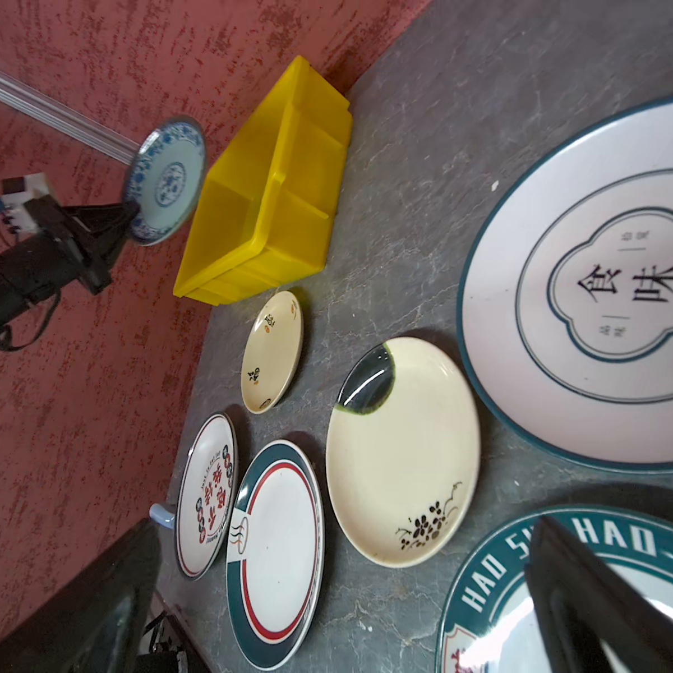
<question>As pictured, are the gripper fingers to the left or the right of the small cream plate at [275, 337]?</question>
<answer>right</answer>
<question>Is the yellow bin at [272, 188] to be moved right or left in the image to line up with the gripper, which stays still?</question>
<answer>right</answer>
